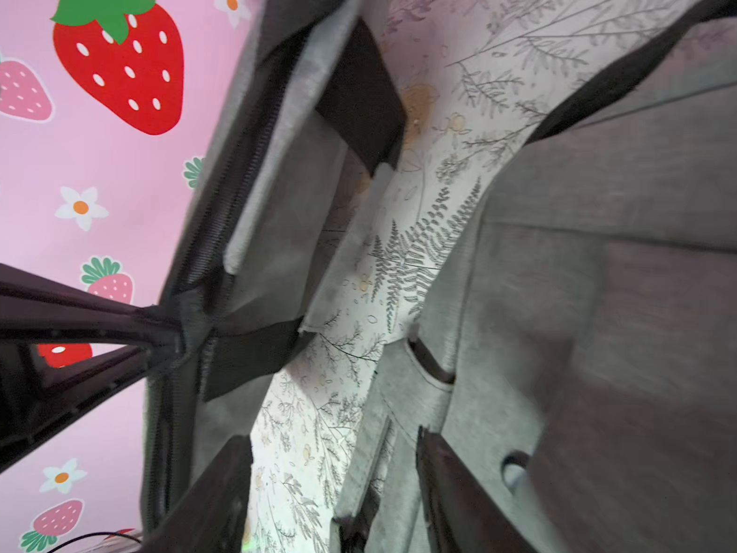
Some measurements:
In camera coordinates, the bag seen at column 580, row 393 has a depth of 0.086 meters.
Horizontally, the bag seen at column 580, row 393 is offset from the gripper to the right.
